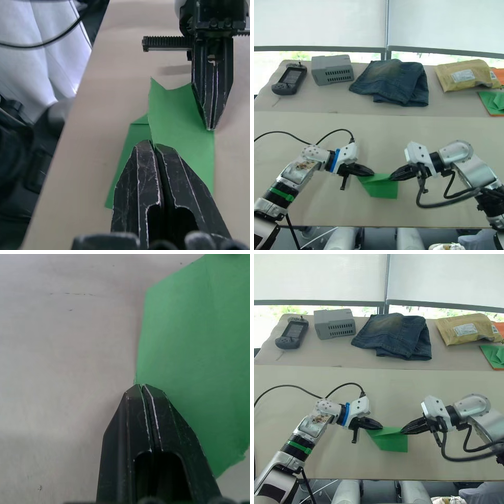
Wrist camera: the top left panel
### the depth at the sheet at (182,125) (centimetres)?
~14.7 centimetres.

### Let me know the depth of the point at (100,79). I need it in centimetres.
~22.4 centimetres.

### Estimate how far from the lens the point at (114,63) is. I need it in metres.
~0.233 metres.

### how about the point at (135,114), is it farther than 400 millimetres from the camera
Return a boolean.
False

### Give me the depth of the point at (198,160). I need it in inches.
~5.5 inches.

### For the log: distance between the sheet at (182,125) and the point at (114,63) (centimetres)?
~12.3 centimetres.

